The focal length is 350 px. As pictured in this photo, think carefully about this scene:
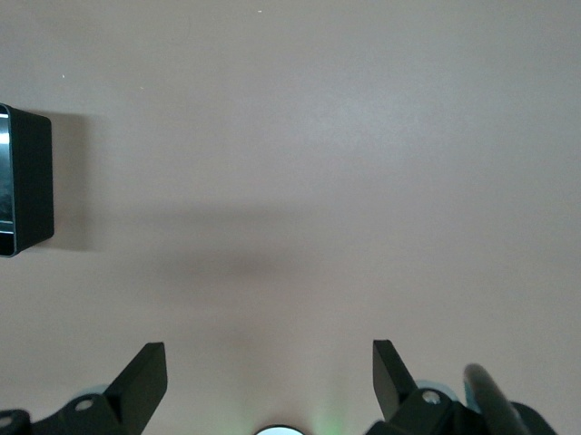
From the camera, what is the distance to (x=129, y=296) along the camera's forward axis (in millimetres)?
675

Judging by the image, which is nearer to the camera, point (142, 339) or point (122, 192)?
point (122, 192)

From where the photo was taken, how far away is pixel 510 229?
2.069 ft

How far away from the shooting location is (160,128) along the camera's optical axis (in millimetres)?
620

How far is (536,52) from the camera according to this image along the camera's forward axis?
57.8 cm

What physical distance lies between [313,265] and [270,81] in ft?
1.107

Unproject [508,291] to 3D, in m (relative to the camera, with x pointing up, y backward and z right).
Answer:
(-0.136, -0.650, 0.403)

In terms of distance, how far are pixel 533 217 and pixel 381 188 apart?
0.279 metres

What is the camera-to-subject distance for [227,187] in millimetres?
634

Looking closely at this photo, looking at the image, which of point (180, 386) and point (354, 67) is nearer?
point (354, 67)

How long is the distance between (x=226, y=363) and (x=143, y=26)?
635 mm

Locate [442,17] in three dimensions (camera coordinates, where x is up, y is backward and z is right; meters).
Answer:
(0.333, -0.574, 0.247)

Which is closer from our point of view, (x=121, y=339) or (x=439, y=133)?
(x=439, y=133)

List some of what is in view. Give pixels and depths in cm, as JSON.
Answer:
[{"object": "box", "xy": [27, 182], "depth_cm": 55.6}]

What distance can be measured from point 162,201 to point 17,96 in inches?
12.18

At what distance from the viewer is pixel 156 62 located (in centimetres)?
60.0

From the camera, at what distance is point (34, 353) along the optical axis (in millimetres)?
702

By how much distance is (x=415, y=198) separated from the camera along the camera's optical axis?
0.627 metres
